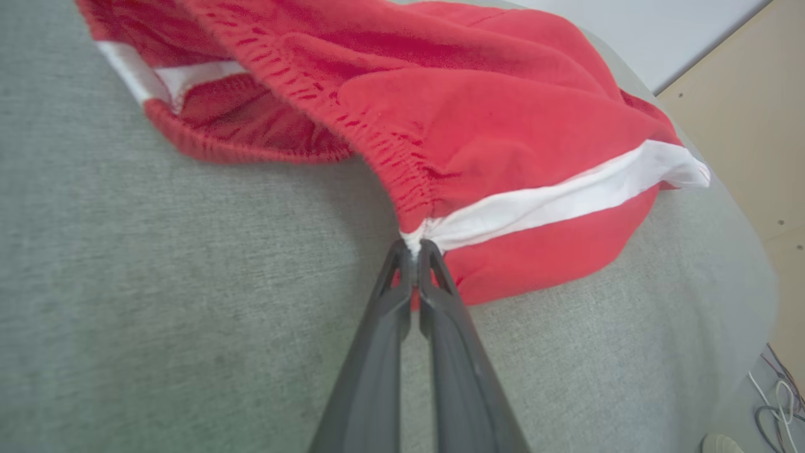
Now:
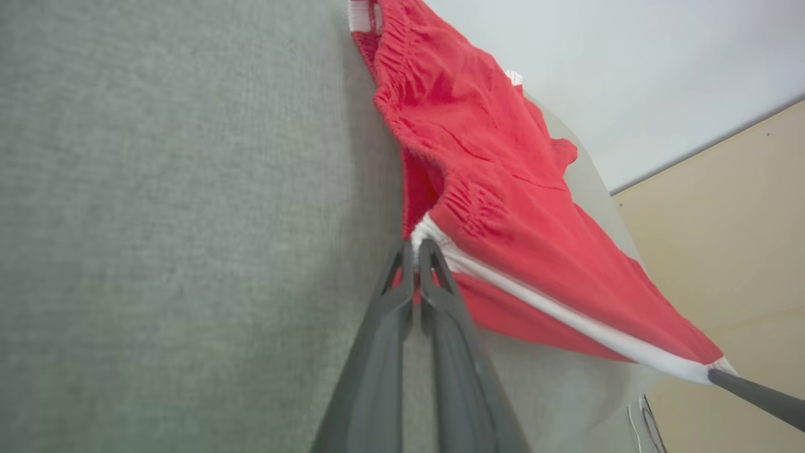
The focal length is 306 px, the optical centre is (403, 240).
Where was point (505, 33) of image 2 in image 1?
out of view
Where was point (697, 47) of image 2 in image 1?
out of view
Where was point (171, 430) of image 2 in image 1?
out of view
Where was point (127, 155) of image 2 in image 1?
out of view
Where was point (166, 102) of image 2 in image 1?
out of view
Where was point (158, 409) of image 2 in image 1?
out of view
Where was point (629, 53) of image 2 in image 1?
out of view
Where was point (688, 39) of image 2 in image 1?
out of view
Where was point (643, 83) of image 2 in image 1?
out of view
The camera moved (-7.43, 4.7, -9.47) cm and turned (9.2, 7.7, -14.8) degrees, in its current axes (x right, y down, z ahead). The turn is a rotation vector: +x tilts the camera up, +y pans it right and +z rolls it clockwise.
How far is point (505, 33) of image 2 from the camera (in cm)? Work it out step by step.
In image 1: out of view, so can't triangulate
Depth ≈ 60.4 cm
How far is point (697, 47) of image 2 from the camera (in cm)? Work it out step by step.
In image 1: out of view, so can't triangulate
Depth ≈ 70.3 cm
